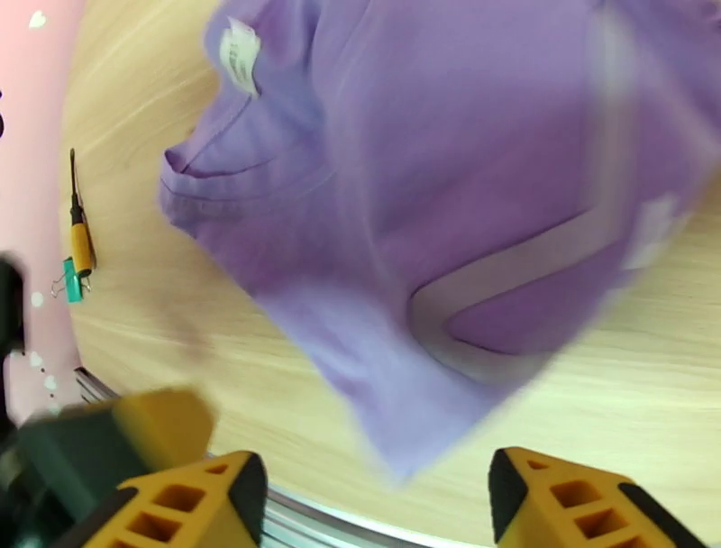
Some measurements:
Q: Does pixel <141, 315> fall at a range of less than 58 centimeters from the camera?
A: Yes
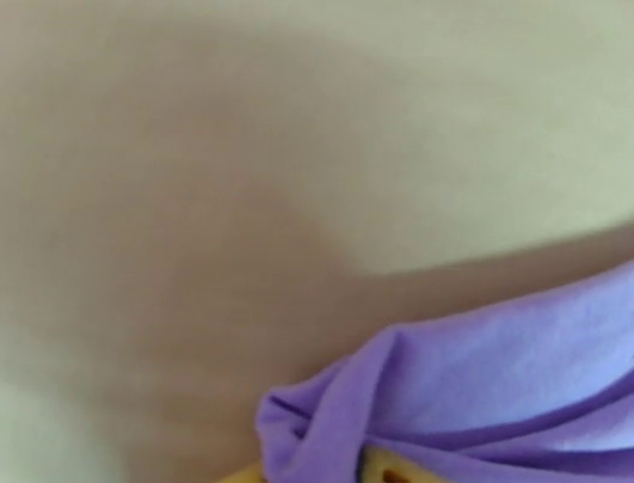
Q: Does pixel <391, 428> fall at a range of less than 7 centimeters from the camera?
A: No
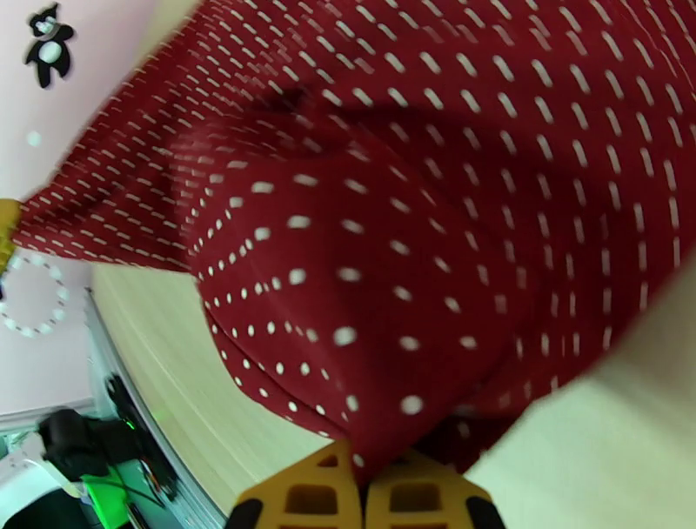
Q: Does pixel <123, 274> fall at a range of less than 20 centimeters from the camera?
A: No
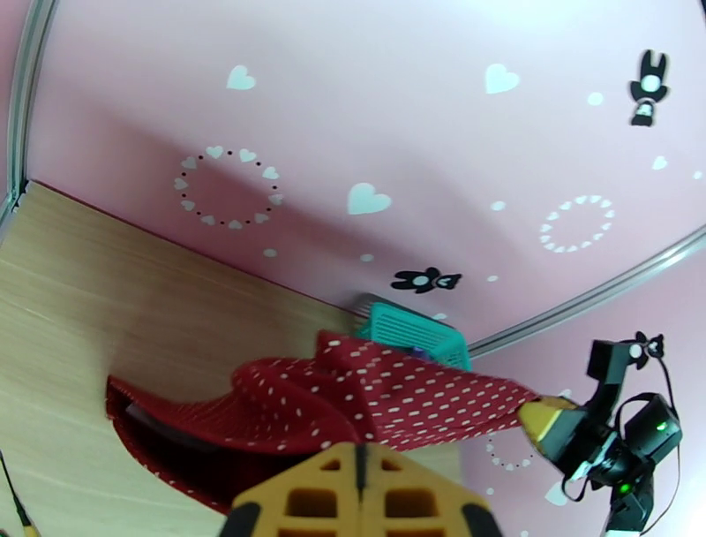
Q: Does pixel <382, 175> fall at a range of less than 30 centimeters from the camera?
A: No
